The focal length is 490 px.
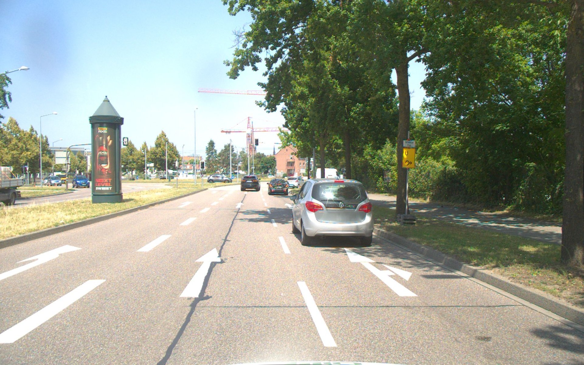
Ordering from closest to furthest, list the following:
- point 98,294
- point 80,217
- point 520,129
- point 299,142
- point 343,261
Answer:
point 98,294
point 343,261
point 80,217
point 520,129
point 299,142

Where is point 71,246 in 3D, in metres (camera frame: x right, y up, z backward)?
(-5.01, -1.42, -10.93)

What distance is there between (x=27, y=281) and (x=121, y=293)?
1.88 meters

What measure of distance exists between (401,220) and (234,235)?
5.75 m

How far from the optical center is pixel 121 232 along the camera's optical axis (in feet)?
45.6

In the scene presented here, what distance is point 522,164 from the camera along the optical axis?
20.3 meters

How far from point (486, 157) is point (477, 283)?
15484 millimetres

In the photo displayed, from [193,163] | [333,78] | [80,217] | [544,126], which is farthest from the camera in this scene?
[193,163]

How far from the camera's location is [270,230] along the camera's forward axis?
1504 cm

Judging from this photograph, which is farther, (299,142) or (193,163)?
(193,163)

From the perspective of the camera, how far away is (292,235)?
1379 centimetres

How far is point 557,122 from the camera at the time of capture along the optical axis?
1951 cm

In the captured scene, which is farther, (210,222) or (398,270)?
(210,222)

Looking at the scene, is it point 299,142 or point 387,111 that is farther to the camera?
point 299,142

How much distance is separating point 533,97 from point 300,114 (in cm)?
2421

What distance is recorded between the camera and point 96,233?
13.4m

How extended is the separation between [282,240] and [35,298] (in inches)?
278

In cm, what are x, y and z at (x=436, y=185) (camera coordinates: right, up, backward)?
(786, -30, -2764)

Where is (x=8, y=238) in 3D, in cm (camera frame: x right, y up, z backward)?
(-641, -126, -1094)

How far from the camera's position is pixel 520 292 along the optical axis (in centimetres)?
690

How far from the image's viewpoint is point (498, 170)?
21469 mm

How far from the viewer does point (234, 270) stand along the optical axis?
8.37m

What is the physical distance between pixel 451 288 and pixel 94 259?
6.52 metres
